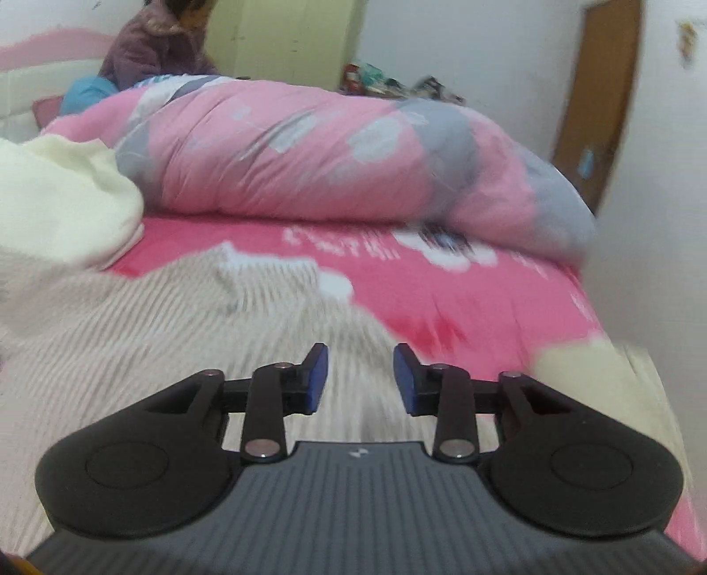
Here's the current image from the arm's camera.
depth from camera for point (593,271)
No need to be exact. Use a full sentence.
The depth at point (593,271) is 1.5 m.
What's the range from the camera to point (287,62)? No need to be exact. Use a full sentence.
The estimated depth of point (287,62) from the camera is 1.8 m.
How far from point (577,308) is point (283,52)? No need to be exact. Use a full sentence.
Measured point to point, point (283,52) and point (577,308) are 2.2 m apart.
For the log: distance between point (179,119) and point (593,271)? No need to be exact. Tell me briefly.
Straight-line distance, point (179,119) to point (593,271): 1.9 m.
